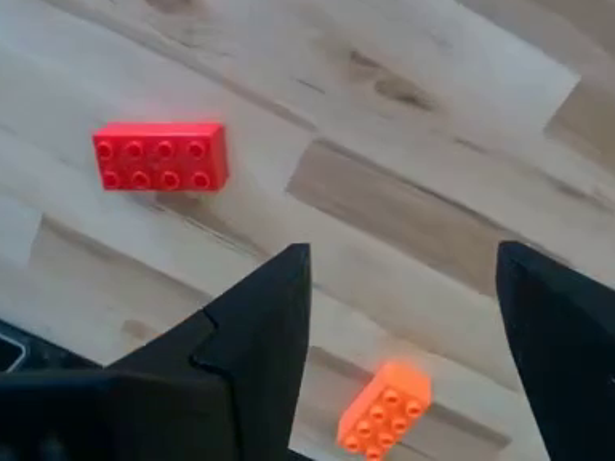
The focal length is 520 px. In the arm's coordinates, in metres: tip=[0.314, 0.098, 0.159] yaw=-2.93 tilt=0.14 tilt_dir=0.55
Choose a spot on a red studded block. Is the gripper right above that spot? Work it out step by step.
Red studded block: pixel (156, 156)
Going straight down, the gripper lands at: (425, 80)
Offset right in the image: about -0.137 m
Offset up in the image: about -0.037 m
Image right, in the arm's axes = (cos(yaw), sin(yaw)) = (cos(-2.93), sin(-2.93)) = (-0.978, -0.210)
Image up, in the arm's axes = (-sin(yaw), cos(yaw)) = (0.210, -0.978)
Move = offset right * image right + offset up * image up = -0.137 * (-0.978, -0.210) + (-0.037) * (0.210, -0.978) = (0.126, 0.065) m
New position = tip + move = (0.314, 0.098) + (0.126, 0.065) = (0.440, 0.163) m
Distance to move = sqrt(0.126^2 + 0.065^2) = 0.142 m
Lined up (within 0.02 m)? 0.142 >= 0.02, so no
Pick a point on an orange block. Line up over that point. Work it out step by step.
Orange block: pixel (388, 407)
Going straight down, the gripper lands at: (425, 80)
Offset right in the image: about -0.011 m
Offset up in the image: about -0.200 m
Image right, in the arm's axes = (cos(yaw), sin(yaw)) = (cos(-2.93), sin(-2.93)) = (-0.978, -0.210)
Image up, in the arm's axes = (-sin(yaw), cos(yaw)) = (0.210, -0.978)
Move = offset right * image right + offset up * image up = -0.011 * (-0.978, -0.210) + (-0.200) * (0.210, -0.978) = (-0.031, 0.198) m
New position = tip + move = (0.314, 0.098) + (-0.031, 0.198) = (0.283, 0.296) m
Distance to move = sqrt((-0.031)^2 + 0.198^2) = 0.200 m
Already lined up (within 0.02 m)? 0.200 >= 0.02, so no
